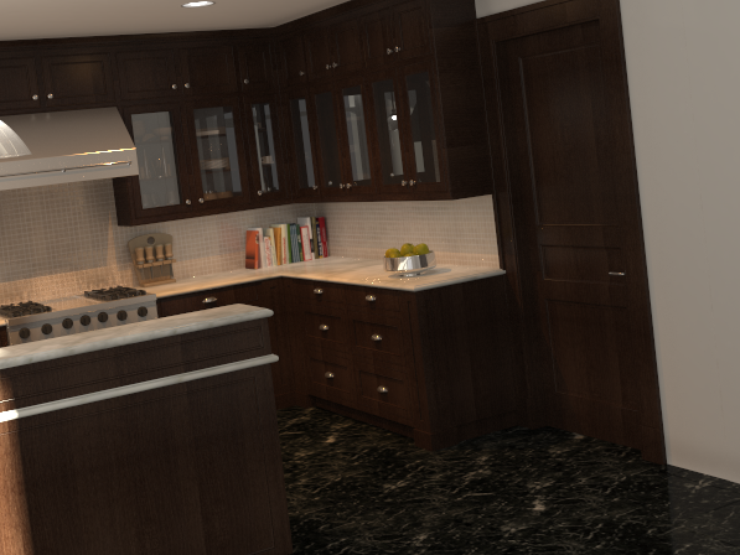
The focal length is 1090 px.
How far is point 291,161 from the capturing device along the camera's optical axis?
7718mm

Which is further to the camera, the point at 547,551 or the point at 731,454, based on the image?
the point at 731,454

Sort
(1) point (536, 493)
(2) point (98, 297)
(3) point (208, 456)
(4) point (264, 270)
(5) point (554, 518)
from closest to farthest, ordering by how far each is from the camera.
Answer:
(3) point (208, 456) < (5) point (554, 518) < (1) point (536, 493) < (2) point (98, 297) < (4) point (264, 270)

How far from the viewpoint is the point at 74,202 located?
730 centimetres

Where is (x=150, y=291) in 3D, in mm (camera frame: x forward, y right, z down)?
(7132, -1420, 88)

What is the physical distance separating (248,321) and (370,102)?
265 centimetres

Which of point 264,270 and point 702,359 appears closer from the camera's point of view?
point 702,359

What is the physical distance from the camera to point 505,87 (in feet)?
19.8

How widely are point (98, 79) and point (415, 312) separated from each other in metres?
2.70

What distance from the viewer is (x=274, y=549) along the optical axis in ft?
14.7

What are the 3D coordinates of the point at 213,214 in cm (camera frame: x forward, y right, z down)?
(747, -107, -43)

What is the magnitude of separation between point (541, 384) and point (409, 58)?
2.00 meters

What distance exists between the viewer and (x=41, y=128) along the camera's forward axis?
22.2 feet

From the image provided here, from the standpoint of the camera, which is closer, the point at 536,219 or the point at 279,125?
the point at 536,219

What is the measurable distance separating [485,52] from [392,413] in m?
2.13

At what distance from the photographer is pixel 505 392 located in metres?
6.29

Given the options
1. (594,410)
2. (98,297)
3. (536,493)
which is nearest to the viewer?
(536,493)

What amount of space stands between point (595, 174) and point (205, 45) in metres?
3.08

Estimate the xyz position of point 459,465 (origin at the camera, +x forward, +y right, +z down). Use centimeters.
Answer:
(574, 46, 96)

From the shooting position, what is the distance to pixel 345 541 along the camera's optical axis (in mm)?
4846

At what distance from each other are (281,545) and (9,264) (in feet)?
11.4

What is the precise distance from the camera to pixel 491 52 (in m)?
6.00

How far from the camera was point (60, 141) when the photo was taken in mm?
6727
